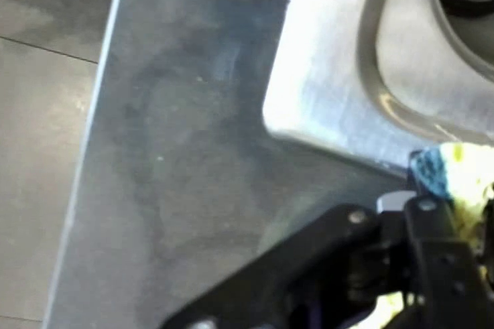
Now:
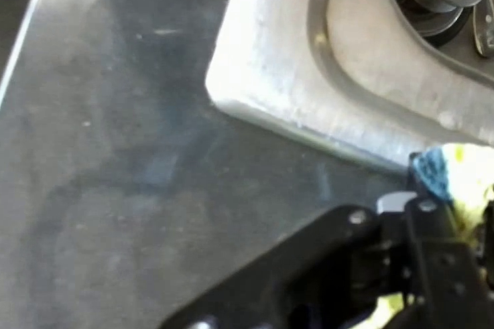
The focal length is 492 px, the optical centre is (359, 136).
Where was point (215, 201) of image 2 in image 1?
[276, 218]
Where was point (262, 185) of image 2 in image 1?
[317, 203]
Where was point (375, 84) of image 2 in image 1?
[424, 106]
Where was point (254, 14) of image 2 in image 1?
[304, 52]
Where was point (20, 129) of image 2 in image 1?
[105, 166]
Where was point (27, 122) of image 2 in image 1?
[110, 160]
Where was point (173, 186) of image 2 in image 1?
[238, 207]
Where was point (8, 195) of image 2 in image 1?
[102, 220]
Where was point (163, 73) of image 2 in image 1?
[223, 110]
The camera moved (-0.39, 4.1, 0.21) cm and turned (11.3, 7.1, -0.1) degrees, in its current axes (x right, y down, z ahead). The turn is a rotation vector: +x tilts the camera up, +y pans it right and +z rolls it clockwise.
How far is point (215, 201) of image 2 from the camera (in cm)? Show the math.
Match in image 1: (276, 218)
Lens distortion: small
With the camera's turn undone = (276, 218) rotated by (-11.3, -7.1, 0.1) degrees = (205, 327)
Parallax in y = 327 - 201 = 126 px
Pixels from centre = 327 - 136 = 191 px
Depth = (focal length * move down - pixels from centre * move ahead) / parallax = (492 * 4.1 - 191 * 0.21) / 126 = (2017.2 - 40.11) / 126 = 1977.09 / 126 = 15.7 cm
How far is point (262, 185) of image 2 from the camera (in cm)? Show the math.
Match in image 1: (317, 203)
Lens distortion: small
With the camera's turn undone = (317, 203) rotated by (-11.3, -7.1, 0.1) degrees = (251, 308)
Parallax in y = 308 - 185 = 123 px
Pixels from centre = 308 - 136 = 172 px
Depth = (focal length * move down - pixels from centre * move ahead) / parallax = (492 * 4.1 - 172 * 0.21) / 123 = (2017.2 - 36.12) / 123 = 1981.08 / 123 = 16.1 cm
